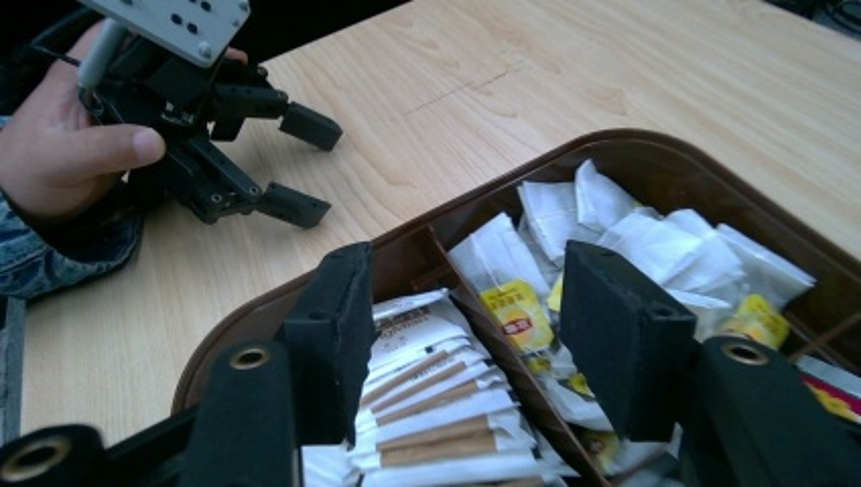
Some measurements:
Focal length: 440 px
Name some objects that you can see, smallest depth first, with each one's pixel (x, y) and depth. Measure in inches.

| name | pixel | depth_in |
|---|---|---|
| white paper sugar packet | [470, 445] | 6.3 |
| white paper sugar packet | [482, 402] | 6.9 |
| white tea bag | [711, 313] | 6.9 |
| white paper sugar packet | [466, 380] | 7.2 |
| white paper sugar packet | [768, 274] | 7.2 |
| yellow tea bag packet | [756, 319] | 7.3 |
| white paper sugar packet | [449, 345] | 7.5 |
| yellow tea bag packet | [514, 305] | 7.9 |
| white paper sugar packet | [403, 339] | 7.9 |
| white paper sugar packet | [494, 256] | 8.2 |
| white paper sugar packet | [386, 309] | 8.3 |
| white paper sugar packet | [551, 210] | 8.4 |
| brown plastic tray | [667, 173] | 8.5 |
| white paper sugar packet | [602, 201] | 8.6 |

